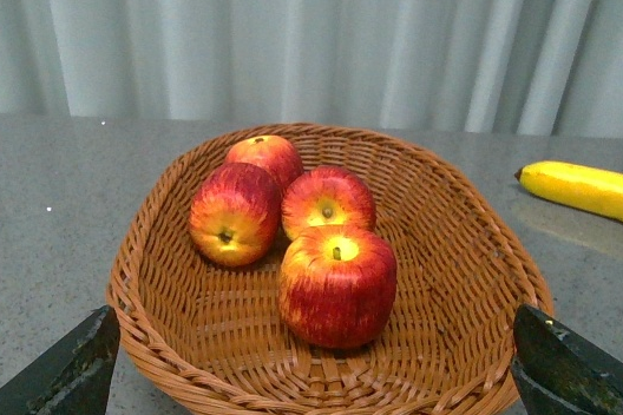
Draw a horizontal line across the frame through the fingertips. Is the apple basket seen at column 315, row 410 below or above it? below
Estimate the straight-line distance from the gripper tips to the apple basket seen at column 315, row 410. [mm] 96 mm
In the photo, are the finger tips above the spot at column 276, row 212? no
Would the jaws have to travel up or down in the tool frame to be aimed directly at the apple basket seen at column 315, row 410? down
